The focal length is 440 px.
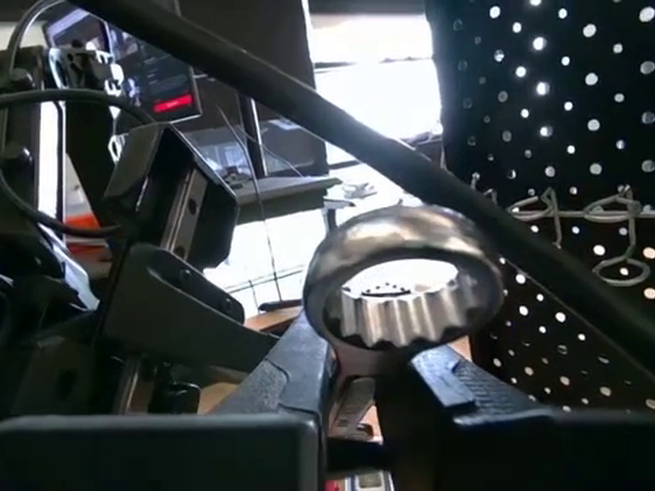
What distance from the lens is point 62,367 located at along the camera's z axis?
0.12 meters

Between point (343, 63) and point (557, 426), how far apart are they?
3538 mm

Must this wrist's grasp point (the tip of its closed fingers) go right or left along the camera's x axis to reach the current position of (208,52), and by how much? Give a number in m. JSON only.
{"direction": "left", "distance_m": 0.026}

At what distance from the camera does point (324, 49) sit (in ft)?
10.68

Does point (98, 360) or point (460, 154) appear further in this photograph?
point (460, 154)

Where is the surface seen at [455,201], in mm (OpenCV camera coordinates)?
(21, -7, 75)

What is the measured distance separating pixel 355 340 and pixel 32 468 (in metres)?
0.05

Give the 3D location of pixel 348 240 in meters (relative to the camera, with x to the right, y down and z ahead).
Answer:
(0.003, -0.001, 0.068)

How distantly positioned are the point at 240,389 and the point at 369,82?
3.55 metres

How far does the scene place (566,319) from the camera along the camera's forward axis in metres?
0.32

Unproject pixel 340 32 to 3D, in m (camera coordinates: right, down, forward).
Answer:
(0.093, -1.589, 3.286)

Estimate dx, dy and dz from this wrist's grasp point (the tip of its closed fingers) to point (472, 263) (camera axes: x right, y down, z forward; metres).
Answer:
(0.016, -0.016, -0.042)

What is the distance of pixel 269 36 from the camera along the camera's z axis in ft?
9.10

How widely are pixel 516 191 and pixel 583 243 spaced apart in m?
0.05

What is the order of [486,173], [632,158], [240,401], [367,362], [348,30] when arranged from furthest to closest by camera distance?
[348,30] > [486,173] > [632,158] > [367,362] > [240,401]

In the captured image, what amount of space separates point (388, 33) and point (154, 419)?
3.78 meters

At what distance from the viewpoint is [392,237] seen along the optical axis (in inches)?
2.59

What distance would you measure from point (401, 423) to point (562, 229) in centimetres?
25.5

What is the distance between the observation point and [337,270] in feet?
0.22

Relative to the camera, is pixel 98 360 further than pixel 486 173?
No

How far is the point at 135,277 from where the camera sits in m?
0.12

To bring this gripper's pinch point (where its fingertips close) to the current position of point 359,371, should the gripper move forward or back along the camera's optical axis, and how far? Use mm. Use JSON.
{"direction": "back", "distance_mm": 22}

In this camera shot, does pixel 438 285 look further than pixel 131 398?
No

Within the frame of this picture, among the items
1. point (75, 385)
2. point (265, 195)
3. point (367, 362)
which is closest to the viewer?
point (367, 362)

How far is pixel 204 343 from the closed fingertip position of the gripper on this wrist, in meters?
0.05

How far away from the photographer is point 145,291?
0.12m

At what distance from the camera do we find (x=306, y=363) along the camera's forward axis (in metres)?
0.07
